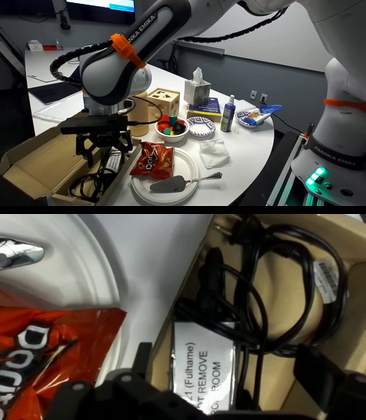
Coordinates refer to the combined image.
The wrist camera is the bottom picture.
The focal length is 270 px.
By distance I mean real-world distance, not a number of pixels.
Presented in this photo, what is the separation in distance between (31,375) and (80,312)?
0.164 ft

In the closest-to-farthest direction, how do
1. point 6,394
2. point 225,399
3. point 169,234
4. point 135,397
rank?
point 135,397 → point 6,394 → point 225,399 → point 169,234

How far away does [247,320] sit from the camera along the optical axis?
206 mm

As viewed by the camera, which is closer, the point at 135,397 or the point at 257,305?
the point at 135,397

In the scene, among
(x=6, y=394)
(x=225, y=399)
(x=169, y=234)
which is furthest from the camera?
(x=169, y=234)

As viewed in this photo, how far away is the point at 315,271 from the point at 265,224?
5.7cm

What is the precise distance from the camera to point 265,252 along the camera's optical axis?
0.210m

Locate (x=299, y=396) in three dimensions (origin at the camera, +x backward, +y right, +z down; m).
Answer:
(-0.224, 0.096, 0.066)

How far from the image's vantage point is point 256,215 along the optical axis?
20.0cm

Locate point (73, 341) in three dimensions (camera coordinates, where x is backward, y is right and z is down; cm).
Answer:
(-17.3, -7.2, 1.6)

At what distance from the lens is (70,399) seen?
0.320 ft

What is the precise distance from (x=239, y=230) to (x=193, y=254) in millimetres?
40

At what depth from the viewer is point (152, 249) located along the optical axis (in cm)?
21.4

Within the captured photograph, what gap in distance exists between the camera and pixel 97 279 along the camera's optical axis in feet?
0.636

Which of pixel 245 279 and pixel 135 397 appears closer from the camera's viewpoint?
pixel 135 397

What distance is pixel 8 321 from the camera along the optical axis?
6.82 inches

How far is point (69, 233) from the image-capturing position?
19.0cm

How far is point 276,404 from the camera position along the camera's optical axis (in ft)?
0.777

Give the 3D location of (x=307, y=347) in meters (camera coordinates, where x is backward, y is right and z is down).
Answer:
(-0.150, 0.069, 0.017)

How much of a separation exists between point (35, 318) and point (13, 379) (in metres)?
0.045

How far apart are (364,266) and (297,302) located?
0.054m

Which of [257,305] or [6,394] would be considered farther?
[257,305]
